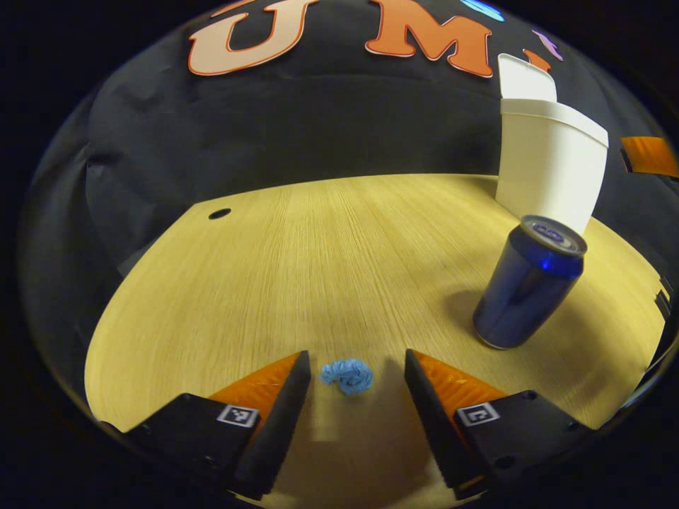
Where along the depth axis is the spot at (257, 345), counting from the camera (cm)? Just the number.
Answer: 16.7
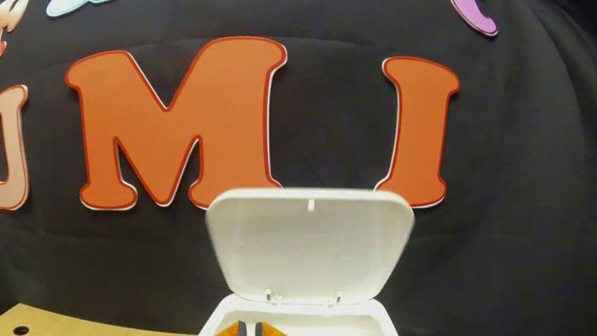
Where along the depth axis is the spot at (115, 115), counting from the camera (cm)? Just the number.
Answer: 31.7
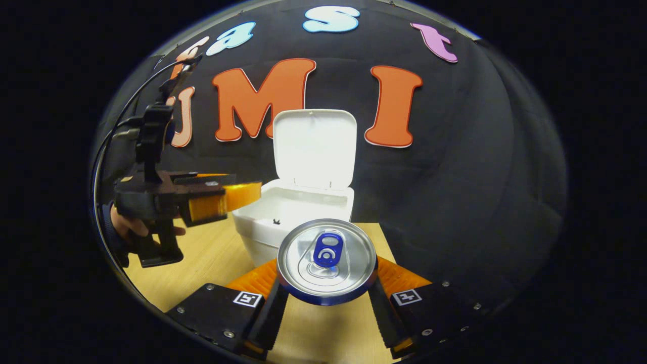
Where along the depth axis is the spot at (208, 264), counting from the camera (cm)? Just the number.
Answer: 33.7
